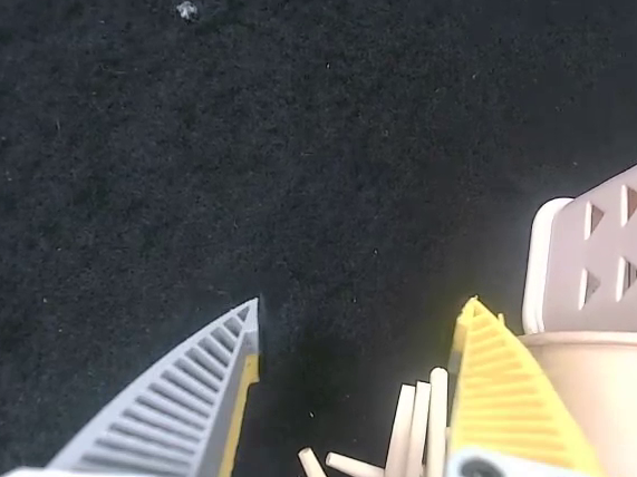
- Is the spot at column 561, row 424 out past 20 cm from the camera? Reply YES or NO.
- NO
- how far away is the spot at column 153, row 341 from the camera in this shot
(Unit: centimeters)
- 15.8 cm
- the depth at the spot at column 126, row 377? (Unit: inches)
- 6.0 in
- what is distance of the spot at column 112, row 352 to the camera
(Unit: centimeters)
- 15.4 cm
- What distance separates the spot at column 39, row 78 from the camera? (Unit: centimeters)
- 17.4 cm
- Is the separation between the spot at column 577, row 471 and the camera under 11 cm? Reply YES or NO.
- YES
